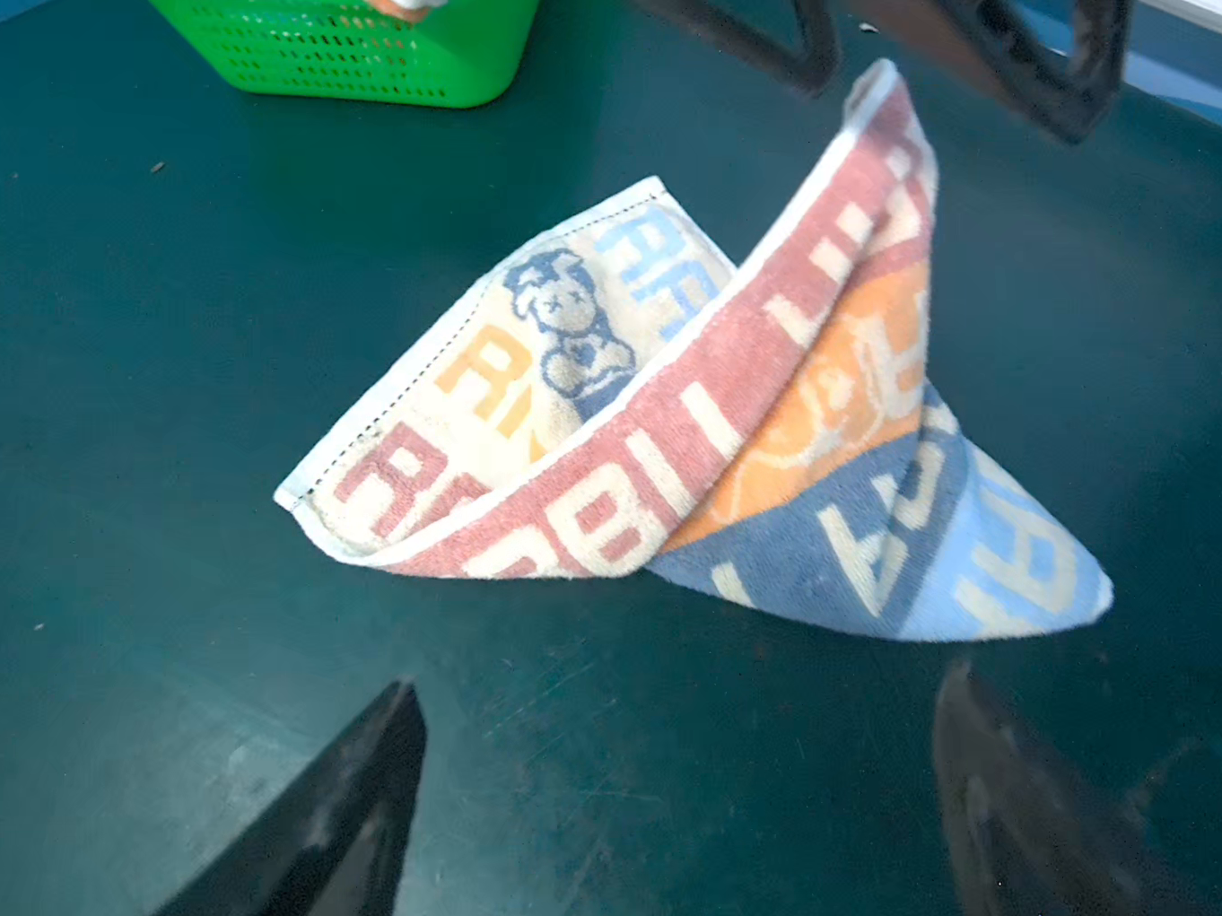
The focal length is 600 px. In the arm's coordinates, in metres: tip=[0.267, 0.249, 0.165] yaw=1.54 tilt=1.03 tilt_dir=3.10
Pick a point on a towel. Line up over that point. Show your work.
Towel: at (671, 413)
Spot straight below the gripper: (643, 753)
Gap right in the image: about 0.012 m
Gap up in the image: about 0.107 m
Image right, in the arm's axes = (cos(yaw), sin(yaw)) = (cos(1.54), sin(1.54)) = (0.031, 1.000)
Image up, in the arm's axes = (-sin(yaw), cos(yaw)) = (-1.000, 0.031)
Move = gap right * image right + gap up * image up = 0.012 * (0.031, 1.000) + 0.107 * (-1.000, 0.031) = (-0.107, 0.015) m
Target = tip + move = (0.267, 0.249) + (-0.107, 0.015) = (0.160, 0.264) m
Distance to move = sqrt((-0.107)^2 + 0.015^2) = 0.108 m
Lined up before moving (within 0.02 m)? 0.108 >= 0.02, so no
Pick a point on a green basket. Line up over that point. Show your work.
Green basket: at (283, 31)
Spot straight below the gripper: (643, 753)
Gap right in the image: about -0.202 m
Gap up in the image: about 0.328 m
Image right, in the arm's axes = (cos(yaw), sin(yaw)) = (cos(1.54), sin(1.54)) = (0.031, 1.000)
Image up, in the arm's axes = (-sin(yaw), cos(yaw)) = (-1.000, 0.031)
Move = gap right * image right + gap up * image up = -0.202 * (0.031, 1.000) + 0.328 * (-1.000, 0.031) = (-0.334, -0.192) m
Target = tip + move = (0.267, 0.249) + (-0.334, -0.192) = (-0.067, 0.057) m
Distance to move = sqrt((-0.334)^2 + (-0.192)^2) = 0.385 m
Lined up before moving (within 0.02 m)? 0.385 >= 0.02, so no
